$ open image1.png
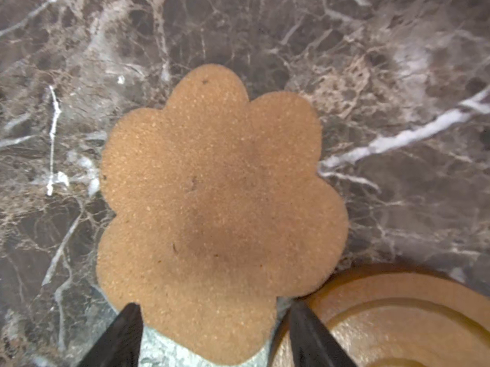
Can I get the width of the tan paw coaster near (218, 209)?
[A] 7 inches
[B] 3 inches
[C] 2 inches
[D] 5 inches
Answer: [D]
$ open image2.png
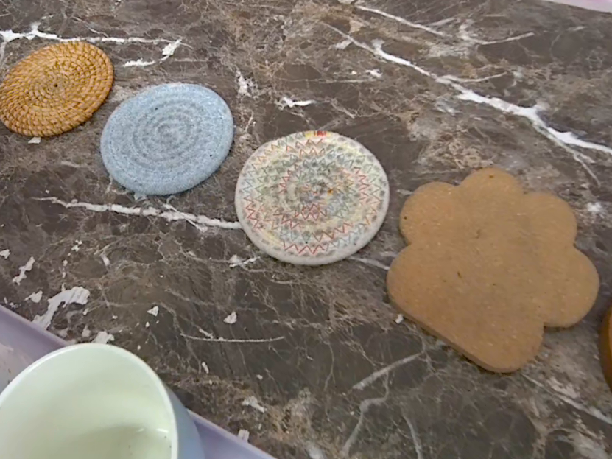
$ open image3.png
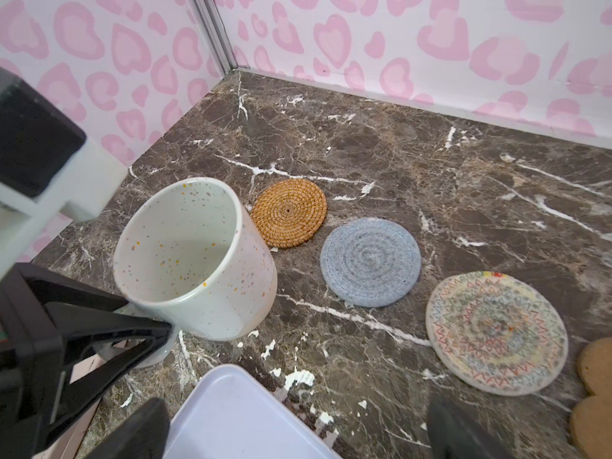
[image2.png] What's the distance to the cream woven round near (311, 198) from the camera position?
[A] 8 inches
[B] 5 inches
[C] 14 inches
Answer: [C]
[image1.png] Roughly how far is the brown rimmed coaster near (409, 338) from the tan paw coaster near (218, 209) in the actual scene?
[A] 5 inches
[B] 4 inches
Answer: [B]
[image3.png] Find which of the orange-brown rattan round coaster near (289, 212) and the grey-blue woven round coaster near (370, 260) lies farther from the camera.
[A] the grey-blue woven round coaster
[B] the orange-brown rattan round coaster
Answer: [B]
